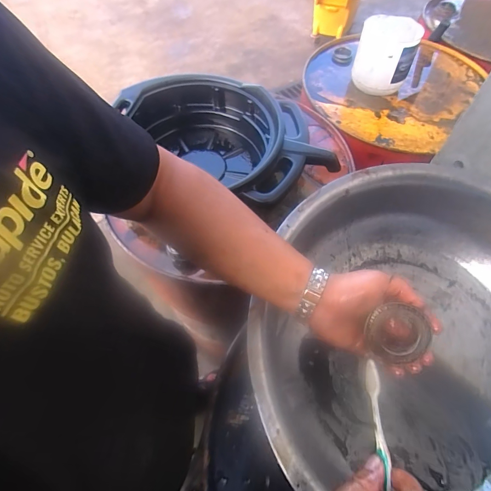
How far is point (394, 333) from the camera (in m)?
0.349
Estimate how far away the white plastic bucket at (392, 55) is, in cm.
88.3
